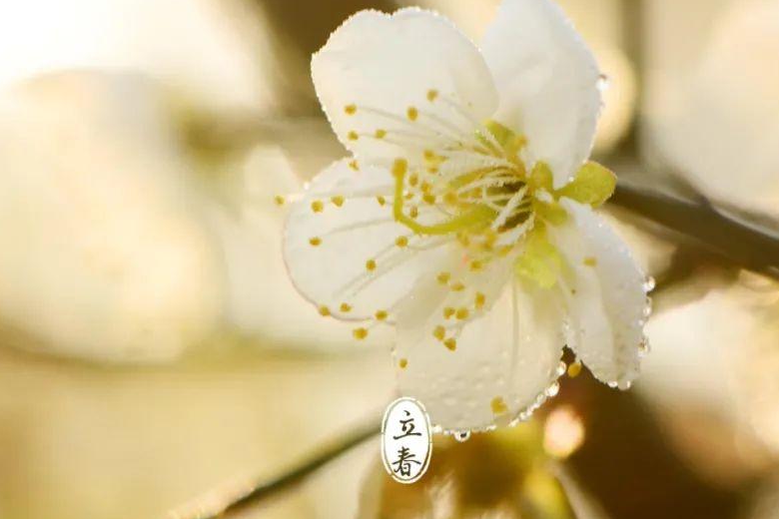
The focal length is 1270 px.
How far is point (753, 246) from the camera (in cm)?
7.3
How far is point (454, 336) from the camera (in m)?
0.077
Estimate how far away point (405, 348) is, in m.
0.078
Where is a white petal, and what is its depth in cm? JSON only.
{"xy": [543, 78], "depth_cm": 7.1}
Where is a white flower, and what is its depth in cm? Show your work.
Position in the image: (468, 209)
Edge pixels: (416, 9), (519, 413)
Apparent size = √((519 - 416)² + (413 - 9)²) = 417 px
Real size ≈ 2.5 cm
Distance = focal length · real size / apparent size = 1270 · 2.5 / 417 = 7.6 cm
